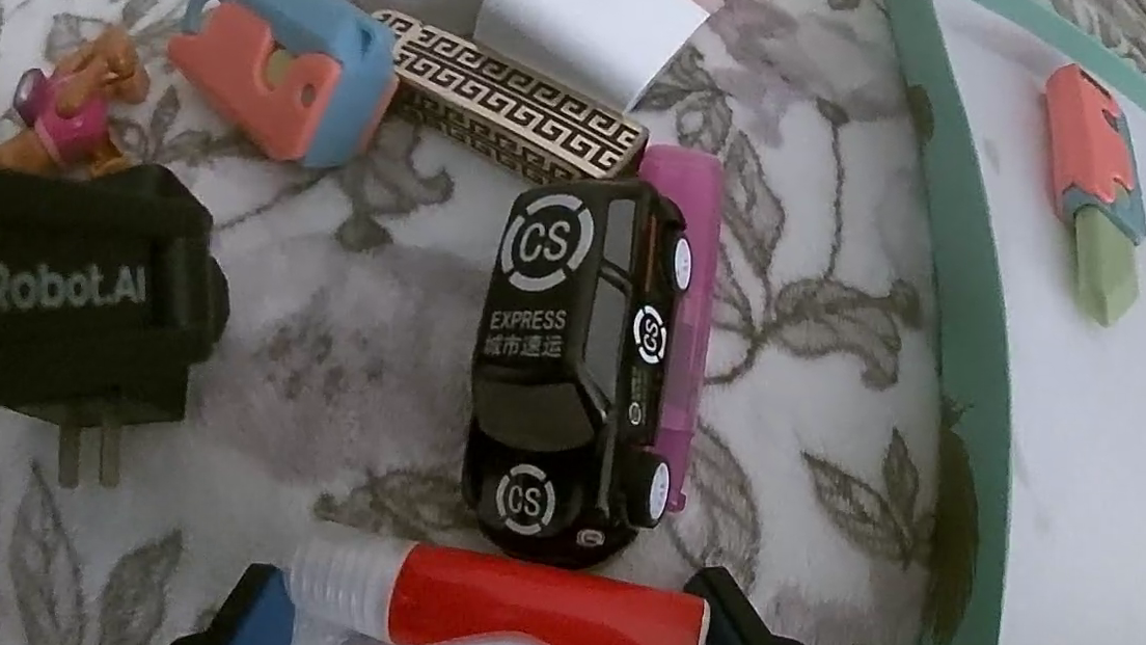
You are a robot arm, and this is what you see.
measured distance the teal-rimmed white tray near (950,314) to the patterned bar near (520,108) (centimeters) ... 11.2
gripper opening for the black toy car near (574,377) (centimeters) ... 3.3
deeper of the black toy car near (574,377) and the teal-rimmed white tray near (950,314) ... teal-rimmed white tray
